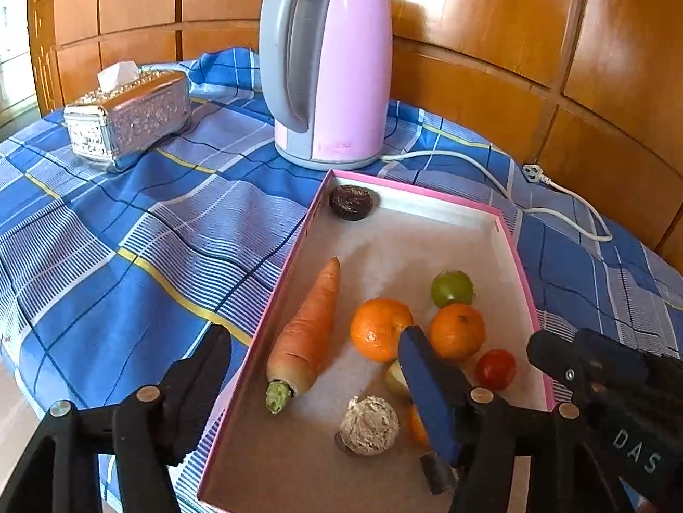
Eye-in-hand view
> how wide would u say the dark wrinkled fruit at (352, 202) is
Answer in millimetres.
43mm
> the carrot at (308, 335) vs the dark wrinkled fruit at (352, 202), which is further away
the dark wrinkled fruit
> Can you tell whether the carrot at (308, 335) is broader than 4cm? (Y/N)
N
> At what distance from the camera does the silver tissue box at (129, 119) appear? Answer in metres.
0.339m
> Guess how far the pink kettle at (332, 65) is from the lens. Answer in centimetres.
29.0cm
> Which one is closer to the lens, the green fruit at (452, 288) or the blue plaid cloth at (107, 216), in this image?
the green fruit
